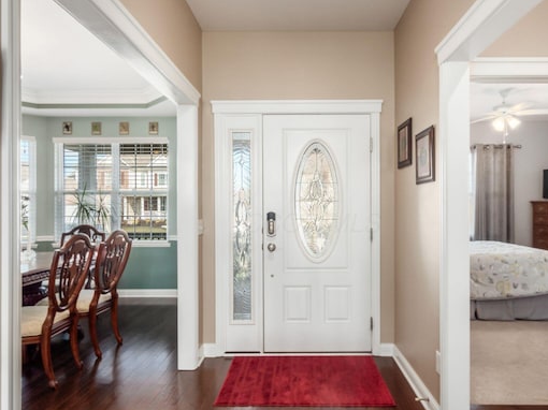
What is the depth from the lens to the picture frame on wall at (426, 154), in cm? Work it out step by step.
Opposite edges: (425, 128), (425, 183)
Actual size across the line of sight ≈ 36.2 cm
Size in pixels = 183 - 128 = 55 px
Focal length ≈ 400 px
Depth = focal length × actual size / size in pixels = 400 × 36.2 / 55 = 263.3 cm
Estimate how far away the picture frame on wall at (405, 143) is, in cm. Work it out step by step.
Opposite edges: (405, 120), (405, 167)
Actual size across the line of sight ≈ 37.5 cm
Size in pixels = 167 - 120 = 47 px
Depth = focal length × actual size / size in pixels = 400 × 37.5 / 47 = 319.1 cm
